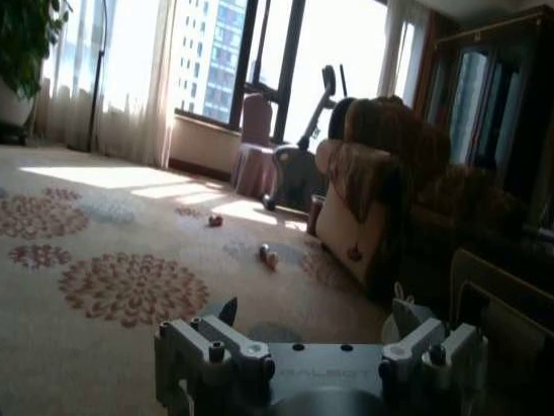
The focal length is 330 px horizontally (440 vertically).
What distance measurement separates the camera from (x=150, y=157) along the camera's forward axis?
3848 millimetres

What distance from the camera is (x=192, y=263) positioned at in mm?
1759

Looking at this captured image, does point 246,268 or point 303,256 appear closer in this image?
point 246,268

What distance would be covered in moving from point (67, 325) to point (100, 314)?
0.352ft

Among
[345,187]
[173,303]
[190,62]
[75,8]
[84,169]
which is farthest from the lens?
[190,62]

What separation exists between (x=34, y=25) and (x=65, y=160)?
85.4cm

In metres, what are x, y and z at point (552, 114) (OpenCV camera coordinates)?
(2.761, -0.699, 3.094)

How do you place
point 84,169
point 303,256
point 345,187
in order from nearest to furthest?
point 345,187 → point 303,256 → point 84,169

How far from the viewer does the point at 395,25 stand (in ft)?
14.309

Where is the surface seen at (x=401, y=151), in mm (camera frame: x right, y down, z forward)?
(956, -325, 2456)

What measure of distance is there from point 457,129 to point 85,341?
13.651 feet

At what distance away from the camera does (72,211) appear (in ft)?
6.504

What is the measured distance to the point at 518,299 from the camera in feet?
4.036

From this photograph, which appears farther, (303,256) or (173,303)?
(303,256)

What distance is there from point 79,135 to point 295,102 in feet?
8.256

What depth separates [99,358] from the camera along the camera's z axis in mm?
1008

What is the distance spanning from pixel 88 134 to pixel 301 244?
2535 mm

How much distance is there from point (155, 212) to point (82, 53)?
2.063 metres

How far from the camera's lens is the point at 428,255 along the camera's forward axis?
1938 millimetres

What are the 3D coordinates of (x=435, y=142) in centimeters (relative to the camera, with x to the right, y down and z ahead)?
(128.3, -39.9, 258.0)

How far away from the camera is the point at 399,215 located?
6.113 ft

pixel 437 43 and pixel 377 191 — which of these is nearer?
pixel 377 191

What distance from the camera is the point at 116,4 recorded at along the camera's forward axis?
3568mm
